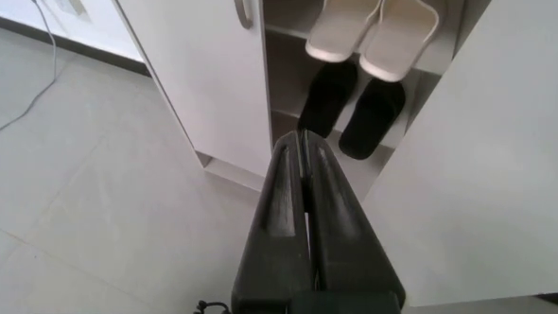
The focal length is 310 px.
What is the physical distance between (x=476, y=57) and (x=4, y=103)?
1.68 m

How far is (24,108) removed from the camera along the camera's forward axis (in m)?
1.29

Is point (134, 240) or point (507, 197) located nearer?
point (507, 197)

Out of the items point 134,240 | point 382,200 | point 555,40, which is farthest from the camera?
point 134,240

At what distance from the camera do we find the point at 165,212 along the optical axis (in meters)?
1.07

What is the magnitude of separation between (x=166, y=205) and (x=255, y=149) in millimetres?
473

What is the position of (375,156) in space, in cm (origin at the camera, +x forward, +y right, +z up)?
(95.0, 29.6, 0.2)

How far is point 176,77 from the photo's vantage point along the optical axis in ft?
2.16

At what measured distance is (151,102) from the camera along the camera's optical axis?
1.26 meters

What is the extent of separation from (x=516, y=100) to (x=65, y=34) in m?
1.59

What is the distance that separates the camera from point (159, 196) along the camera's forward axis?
3.591ft

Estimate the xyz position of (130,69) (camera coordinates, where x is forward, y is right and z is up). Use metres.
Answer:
(1.332, -0.639, 0.378)

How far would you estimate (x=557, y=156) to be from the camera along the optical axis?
1.031ft

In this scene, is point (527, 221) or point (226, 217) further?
point (226, 217)

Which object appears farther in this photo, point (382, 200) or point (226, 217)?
point (226, 217)

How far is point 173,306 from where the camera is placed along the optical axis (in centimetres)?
94.4

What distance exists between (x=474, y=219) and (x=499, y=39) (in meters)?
0.27

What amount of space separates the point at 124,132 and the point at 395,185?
1.03 metres

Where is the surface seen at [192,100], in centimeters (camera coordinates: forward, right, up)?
(71.7, -20.1, 13.0)

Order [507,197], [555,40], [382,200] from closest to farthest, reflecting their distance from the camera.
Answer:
[555,40] → [507,197] → [382,200]

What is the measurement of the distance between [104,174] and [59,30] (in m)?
0.69

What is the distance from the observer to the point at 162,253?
1013 mm

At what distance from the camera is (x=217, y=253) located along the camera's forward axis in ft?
3.30
